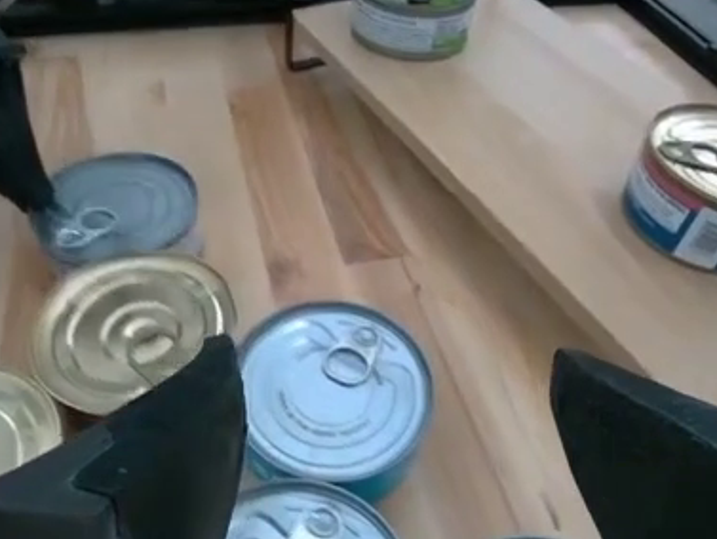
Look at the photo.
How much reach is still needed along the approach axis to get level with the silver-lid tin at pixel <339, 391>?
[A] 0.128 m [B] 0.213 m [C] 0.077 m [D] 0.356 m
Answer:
[A] 0.128 m
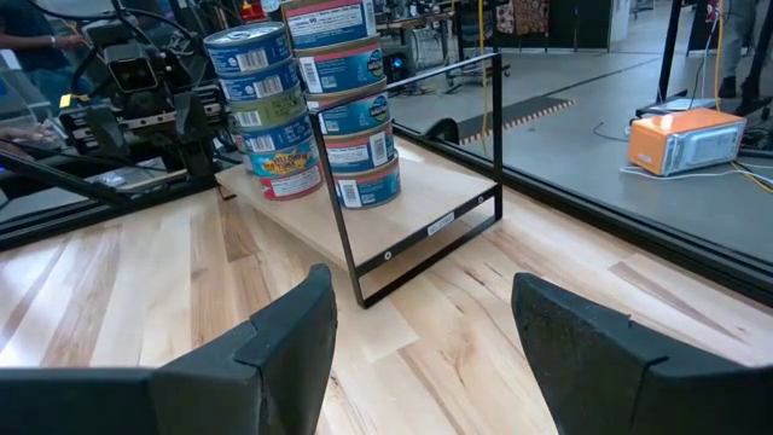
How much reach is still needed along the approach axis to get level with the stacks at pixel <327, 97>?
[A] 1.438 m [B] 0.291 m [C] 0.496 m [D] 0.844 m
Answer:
[B] 0.291 m
